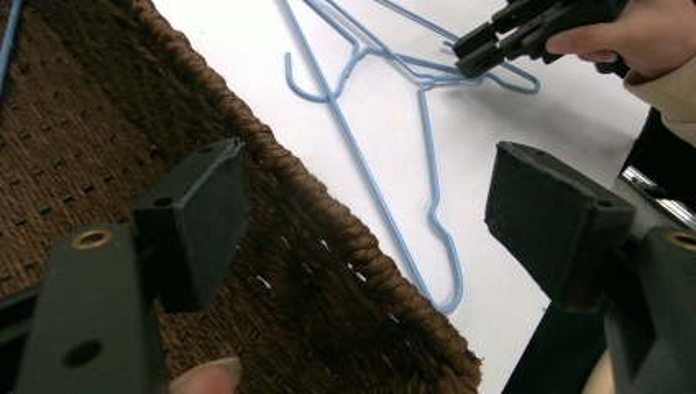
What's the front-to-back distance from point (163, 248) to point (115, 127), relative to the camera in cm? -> Approximately 15.5 centimeters.
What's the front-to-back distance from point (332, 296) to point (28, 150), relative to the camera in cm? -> Approximately 7.2 centimeters.
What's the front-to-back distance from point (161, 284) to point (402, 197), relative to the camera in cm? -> Approximately 19.6 centimeters.
